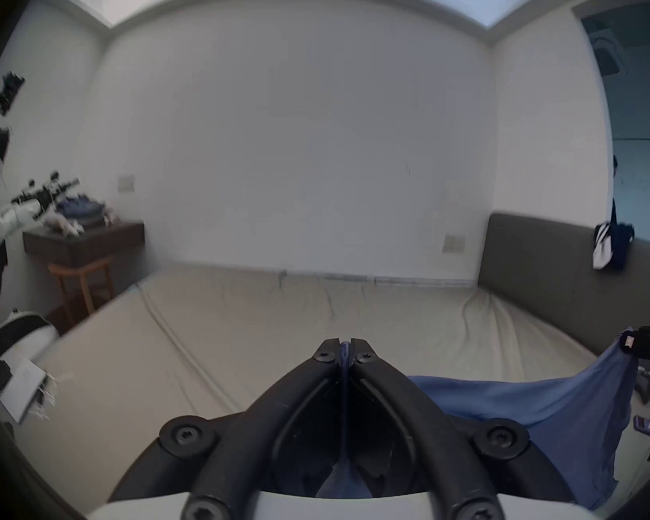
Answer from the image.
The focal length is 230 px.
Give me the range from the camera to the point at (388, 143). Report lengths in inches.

Maybe 43.5 in.

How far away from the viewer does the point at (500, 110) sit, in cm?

Maybe 100.3 cm.

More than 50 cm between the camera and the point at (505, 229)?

yes

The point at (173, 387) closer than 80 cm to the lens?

yes

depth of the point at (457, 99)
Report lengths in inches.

It's 40.1 in away.

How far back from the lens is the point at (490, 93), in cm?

Roughly 98.8 cm.

